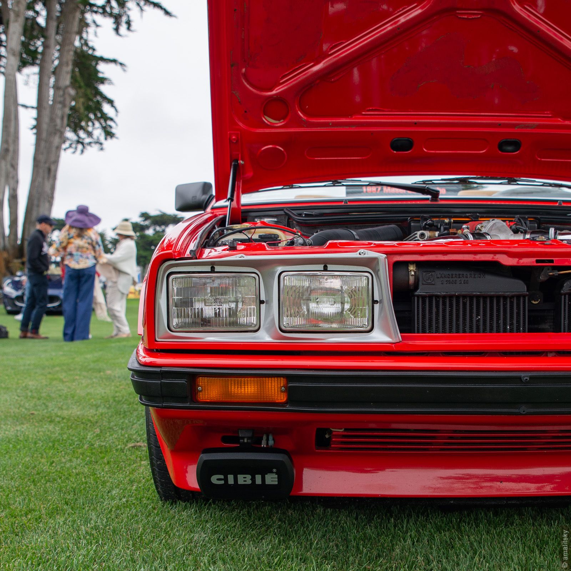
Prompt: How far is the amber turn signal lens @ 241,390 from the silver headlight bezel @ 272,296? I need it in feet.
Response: roughly 0.6 ft

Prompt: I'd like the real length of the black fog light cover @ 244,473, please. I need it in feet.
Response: roughly 0.6 ft

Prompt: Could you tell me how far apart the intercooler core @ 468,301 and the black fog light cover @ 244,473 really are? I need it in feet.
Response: roughly 1.7 ft

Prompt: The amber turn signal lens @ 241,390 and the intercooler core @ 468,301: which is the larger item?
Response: the intercooler core

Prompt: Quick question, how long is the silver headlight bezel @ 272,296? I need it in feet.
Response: roughly 1.4 ft

